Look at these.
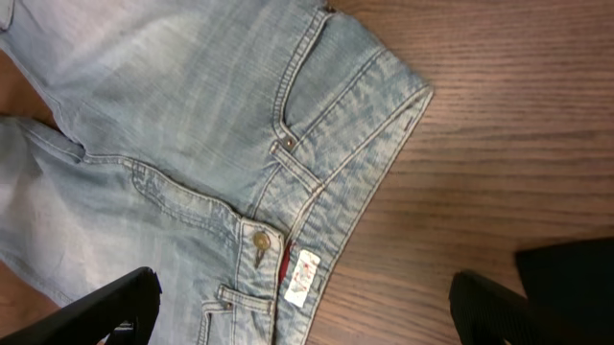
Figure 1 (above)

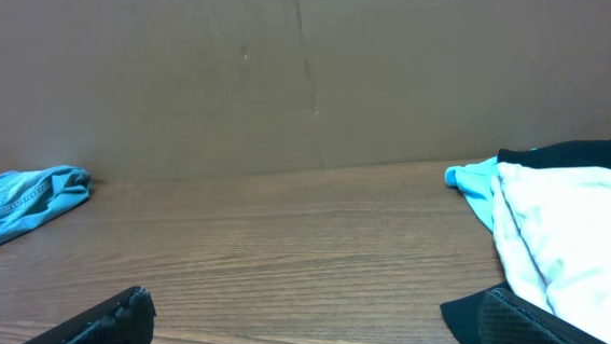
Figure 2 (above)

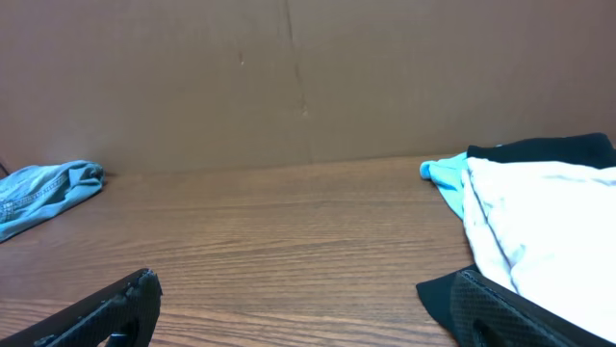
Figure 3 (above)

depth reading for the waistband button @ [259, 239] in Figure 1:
28.4 cm
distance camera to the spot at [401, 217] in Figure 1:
23.5 cm
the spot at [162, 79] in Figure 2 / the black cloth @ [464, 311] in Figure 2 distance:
58.9 cm
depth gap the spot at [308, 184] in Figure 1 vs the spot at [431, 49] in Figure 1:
4.4 cm
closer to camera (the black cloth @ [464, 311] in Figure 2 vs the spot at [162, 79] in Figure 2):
the black cloth @ [464, 311] in Figure 2
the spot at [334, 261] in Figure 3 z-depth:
37.7 cm
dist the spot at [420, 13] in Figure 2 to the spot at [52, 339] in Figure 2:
55.1 cm
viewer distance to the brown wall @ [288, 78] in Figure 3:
57.5 cm
